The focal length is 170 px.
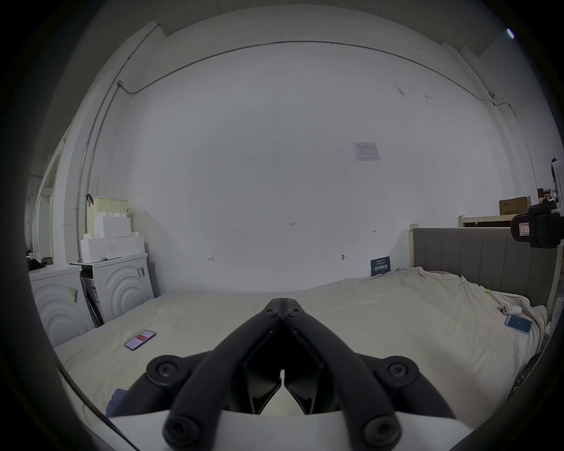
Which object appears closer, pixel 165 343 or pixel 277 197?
pixel 165 343

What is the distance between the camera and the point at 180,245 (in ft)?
4.004

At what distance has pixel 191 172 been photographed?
1.223 metres

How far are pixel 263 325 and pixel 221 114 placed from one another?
162.8cm

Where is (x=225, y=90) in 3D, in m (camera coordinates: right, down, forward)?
(-0.546, -1.310, 1.222)

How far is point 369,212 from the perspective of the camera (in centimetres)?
116.4

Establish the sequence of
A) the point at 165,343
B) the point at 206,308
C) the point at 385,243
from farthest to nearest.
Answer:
the point at 385,243, the point at 206,308, the point at 165,343

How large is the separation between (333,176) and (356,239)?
0.499m

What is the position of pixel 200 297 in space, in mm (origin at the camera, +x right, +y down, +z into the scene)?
(-588, 518, 1048)

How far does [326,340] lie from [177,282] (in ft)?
5.055

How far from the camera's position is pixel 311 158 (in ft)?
3.895

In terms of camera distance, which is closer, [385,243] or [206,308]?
[206,308]

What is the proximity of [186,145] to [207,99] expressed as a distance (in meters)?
0.526

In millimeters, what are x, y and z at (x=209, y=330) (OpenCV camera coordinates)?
(-331, 476, 623)

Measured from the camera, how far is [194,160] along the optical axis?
1223 mm

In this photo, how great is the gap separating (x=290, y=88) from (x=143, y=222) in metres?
1.852

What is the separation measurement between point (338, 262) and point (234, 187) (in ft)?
3.097

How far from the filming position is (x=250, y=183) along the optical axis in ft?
3.941

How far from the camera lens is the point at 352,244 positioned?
3.820 ft

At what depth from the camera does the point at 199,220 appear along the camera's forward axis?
1.214 meters

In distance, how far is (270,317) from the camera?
8.5 centimetres

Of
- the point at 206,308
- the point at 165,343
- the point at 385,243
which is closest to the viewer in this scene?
the point at 165,343

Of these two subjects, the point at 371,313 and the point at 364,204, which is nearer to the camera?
the point at 371,313
